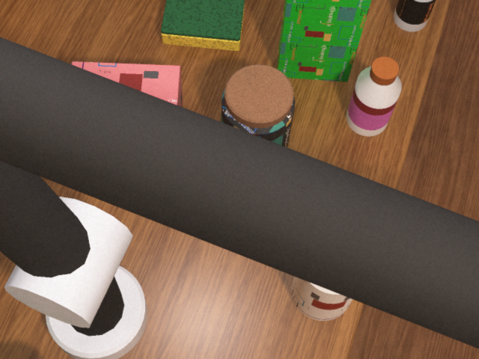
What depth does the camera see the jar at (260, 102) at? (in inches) The depth is 31.0in.
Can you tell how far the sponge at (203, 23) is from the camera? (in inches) The camera is 36.6in from the sponge at (203, 23).
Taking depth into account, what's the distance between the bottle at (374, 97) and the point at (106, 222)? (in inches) I'd say 14.2in.
